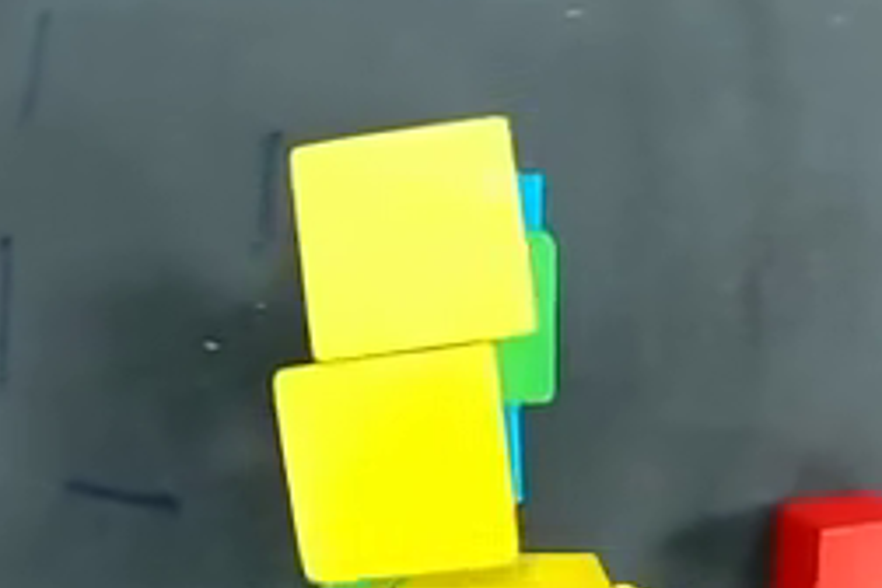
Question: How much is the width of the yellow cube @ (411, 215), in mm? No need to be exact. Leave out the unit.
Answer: 30

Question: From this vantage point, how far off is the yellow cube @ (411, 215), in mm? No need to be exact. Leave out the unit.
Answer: 99

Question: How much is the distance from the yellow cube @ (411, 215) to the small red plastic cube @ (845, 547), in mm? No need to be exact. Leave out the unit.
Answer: 131

